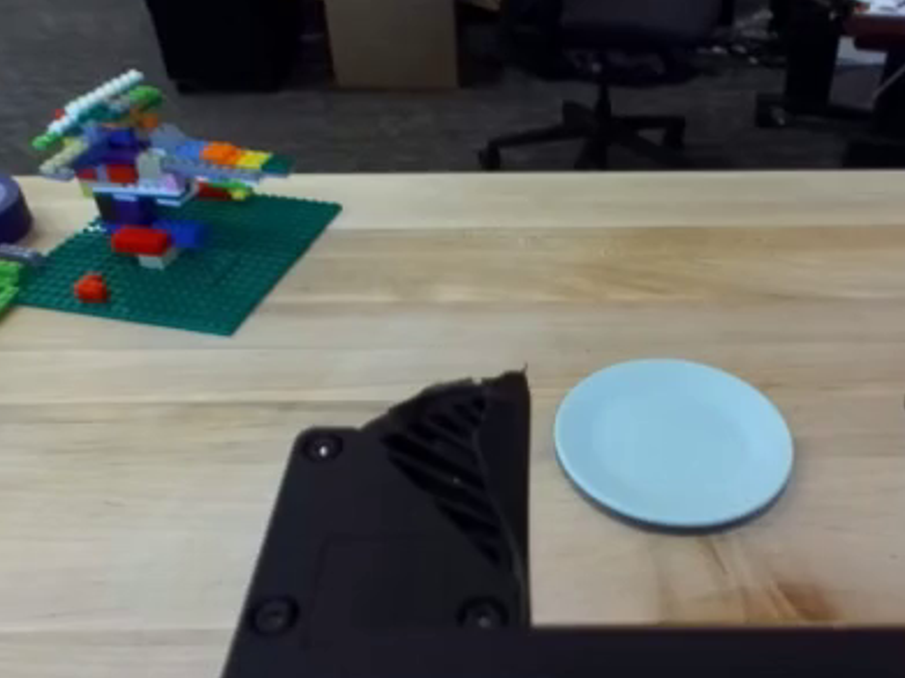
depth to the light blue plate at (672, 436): 16in
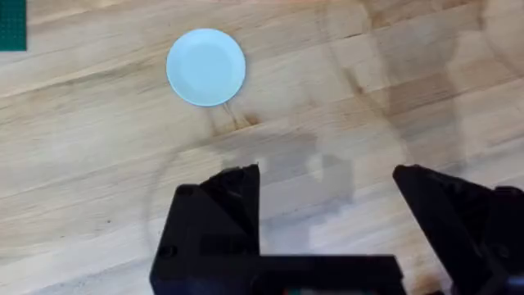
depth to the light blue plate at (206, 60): 17in
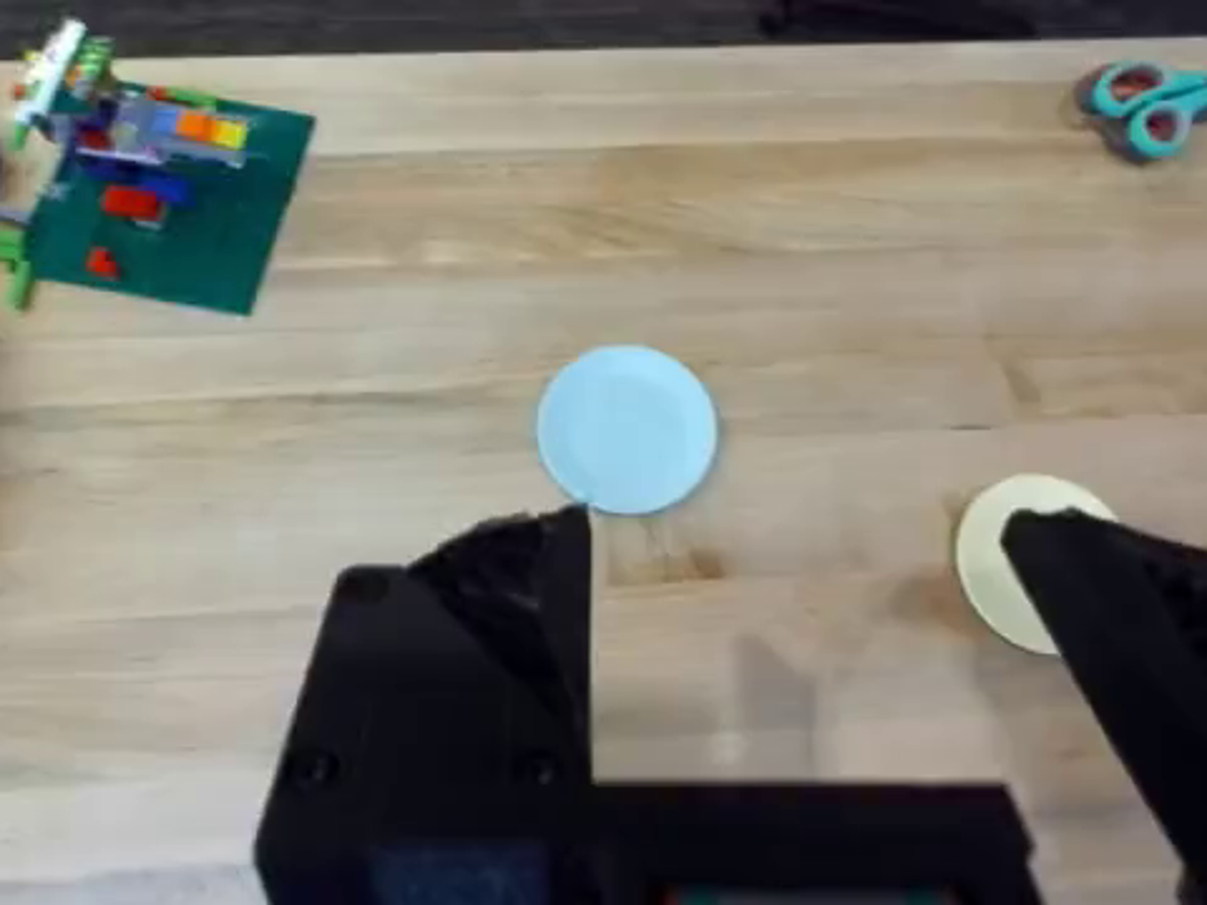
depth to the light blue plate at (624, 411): 23in
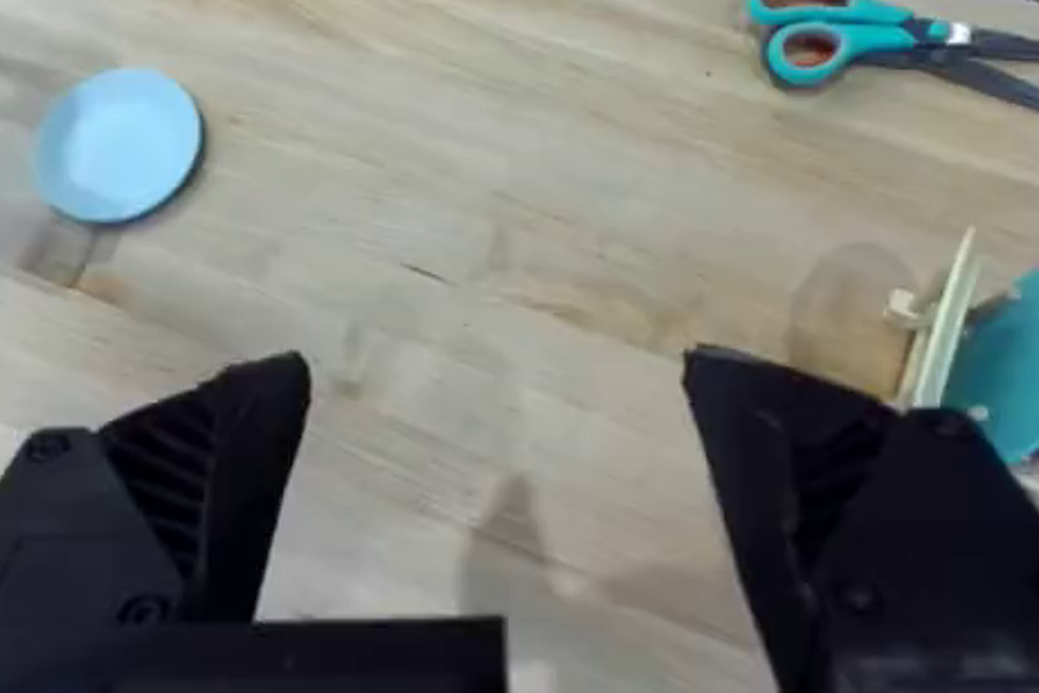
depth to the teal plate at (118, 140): 22in
